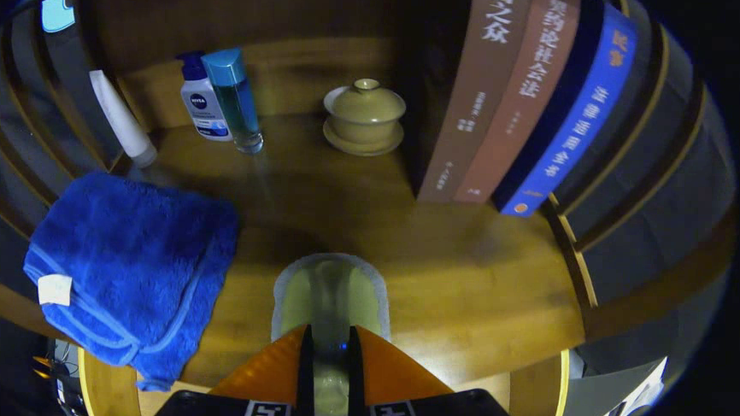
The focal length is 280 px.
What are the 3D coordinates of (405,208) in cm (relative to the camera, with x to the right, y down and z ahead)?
(3.3, 0.0, 25.8)

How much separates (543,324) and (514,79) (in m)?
0.223

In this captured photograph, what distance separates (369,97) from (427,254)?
0.172 metres

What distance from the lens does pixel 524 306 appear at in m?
0.204

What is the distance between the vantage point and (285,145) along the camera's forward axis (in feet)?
0.981

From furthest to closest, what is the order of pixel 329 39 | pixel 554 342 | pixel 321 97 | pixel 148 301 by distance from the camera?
1. pixel 321 97
2. pixel 329 39
3. pixel 554 342
4. pixel 148 301

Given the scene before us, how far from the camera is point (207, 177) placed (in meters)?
0.264

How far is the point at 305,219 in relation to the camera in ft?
0.794

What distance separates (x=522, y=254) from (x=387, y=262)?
0.435 feet

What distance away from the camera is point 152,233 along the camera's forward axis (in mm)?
152

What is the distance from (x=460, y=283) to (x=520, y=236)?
0.090 metres

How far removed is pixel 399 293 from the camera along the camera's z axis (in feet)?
0.679

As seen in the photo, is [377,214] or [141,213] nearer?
[141,213]

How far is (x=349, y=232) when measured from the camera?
9.33 inches

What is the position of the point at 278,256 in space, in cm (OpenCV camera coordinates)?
(-7.5, 4.6, 21.7)

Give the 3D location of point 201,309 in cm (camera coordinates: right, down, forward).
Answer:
(-12.3, 8.6, 16.6)

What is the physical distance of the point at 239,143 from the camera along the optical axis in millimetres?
278

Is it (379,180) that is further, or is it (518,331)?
(379,180)

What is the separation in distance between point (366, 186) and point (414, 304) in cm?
13.4

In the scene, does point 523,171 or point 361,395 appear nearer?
point 361,395

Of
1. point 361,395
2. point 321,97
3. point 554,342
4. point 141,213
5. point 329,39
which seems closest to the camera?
point 361,395

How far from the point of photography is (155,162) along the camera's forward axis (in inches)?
10.77

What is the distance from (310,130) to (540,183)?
0.256 metres
